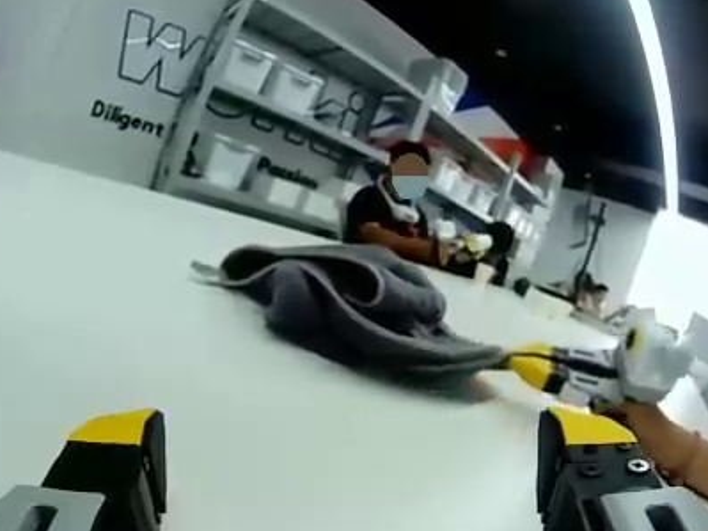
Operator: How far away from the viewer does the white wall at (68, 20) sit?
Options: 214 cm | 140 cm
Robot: 140 cm
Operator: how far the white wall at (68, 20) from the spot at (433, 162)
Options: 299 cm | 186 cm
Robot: 299 cm
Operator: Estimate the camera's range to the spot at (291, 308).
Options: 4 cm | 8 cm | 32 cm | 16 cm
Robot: 32 cm
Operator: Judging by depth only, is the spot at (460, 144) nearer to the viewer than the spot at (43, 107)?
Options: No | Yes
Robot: No
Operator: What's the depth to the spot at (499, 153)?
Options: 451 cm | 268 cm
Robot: 451 cm
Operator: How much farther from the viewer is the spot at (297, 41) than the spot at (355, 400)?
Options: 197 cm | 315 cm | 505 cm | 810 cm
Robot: 197 cm
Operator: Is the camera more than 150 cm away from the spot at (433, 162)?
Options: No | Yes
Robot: Yes
